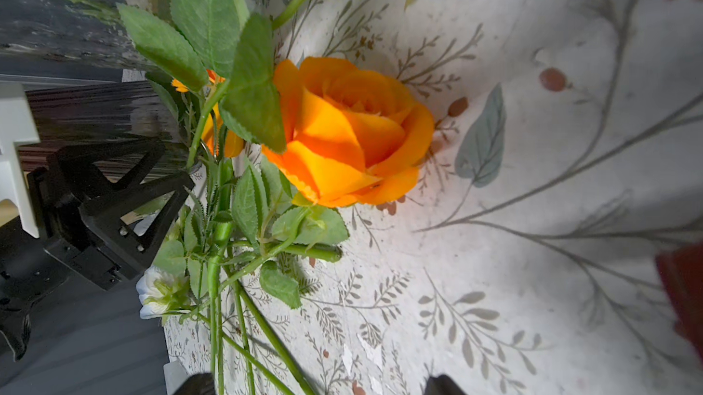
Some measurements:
> The orange rose near (359, 129) is where the orange tulip near (231, 147) has to end up. Which way does it move, left or right?
Right
> quick depth q: does the orange rose near (359, 129) need to go farther from the cam or closer to the cam to get to the orange tulip near (231, 147)?
Farther
